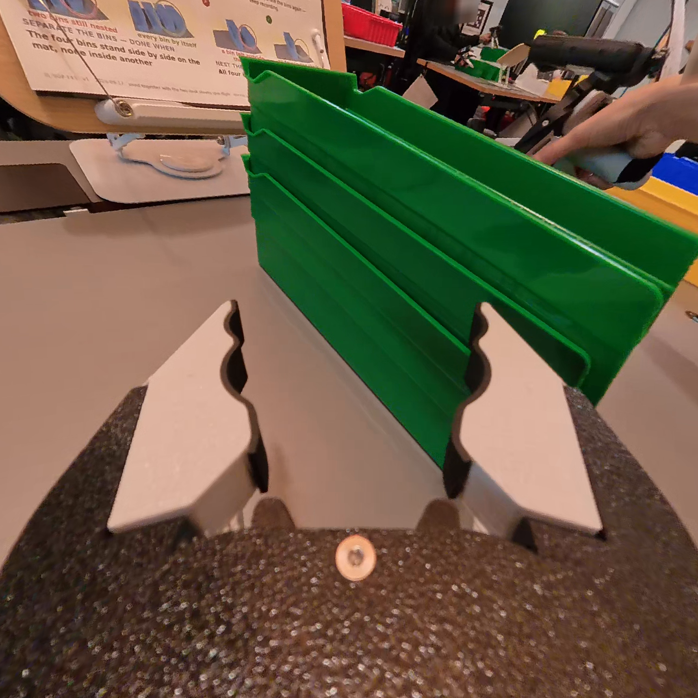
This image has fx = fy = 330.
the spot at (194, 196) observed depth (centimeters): 38.7
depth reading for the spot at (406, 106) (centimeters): 23.5
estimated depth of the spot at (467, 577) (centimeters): 4.9
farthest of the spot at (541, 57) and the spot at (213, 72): spot at (541, 57)
